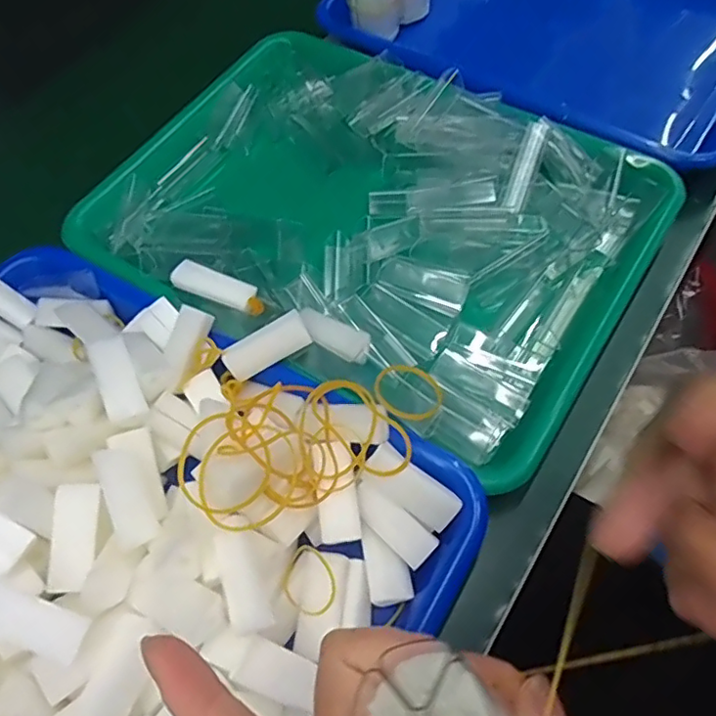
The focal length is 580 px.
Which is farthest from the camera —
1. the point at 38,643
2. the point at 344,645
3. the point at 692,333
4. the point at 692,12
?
the point at 692,333

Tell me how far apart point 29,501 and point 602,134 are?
38.9 cm

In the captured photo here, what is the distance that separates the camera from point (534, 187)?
36.4 cm

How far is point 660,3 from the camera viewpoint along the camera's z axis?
1.789ft

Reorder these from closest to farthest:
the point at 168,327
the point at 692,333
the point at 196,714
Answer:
the point at 196,714
the point at 168,327
the point at 692,333

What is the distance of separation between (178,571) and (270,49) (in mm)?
385

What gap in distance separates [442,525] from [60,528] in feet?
0.55

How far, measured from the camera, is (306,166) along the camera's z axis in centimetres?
42.0

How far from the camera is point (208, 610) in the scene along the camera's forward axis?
0.774 ft

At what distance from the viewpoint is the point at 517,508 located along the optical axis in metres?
0.30

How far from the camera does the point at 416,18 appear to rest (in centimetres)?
48.4

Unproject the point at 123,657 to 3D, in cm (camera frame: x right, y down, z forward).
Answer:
(-9.9, 12.6, 24.4)

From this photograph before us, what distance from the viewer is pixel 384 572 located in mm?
265

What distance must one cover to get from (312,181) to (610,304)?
217 millimetres

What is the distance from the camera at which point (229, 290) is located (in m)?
0.33

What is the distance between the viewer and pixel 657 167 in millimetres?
359

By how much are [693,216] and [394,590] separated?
305 mm

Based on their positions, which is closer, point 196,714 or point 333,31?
point 196,714

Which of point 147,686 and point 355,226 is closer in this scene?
point 147,686

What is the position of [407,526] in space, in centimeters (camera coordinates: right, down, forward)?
(2.3, 7.8, 26.7)

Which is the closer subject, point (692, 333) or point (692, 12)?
point (692, 12)

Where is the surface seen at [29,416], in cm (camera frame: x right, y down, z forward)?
(-15.0, 2.7, 26.5)

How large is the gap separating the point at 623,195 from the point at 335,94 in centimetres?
22.4
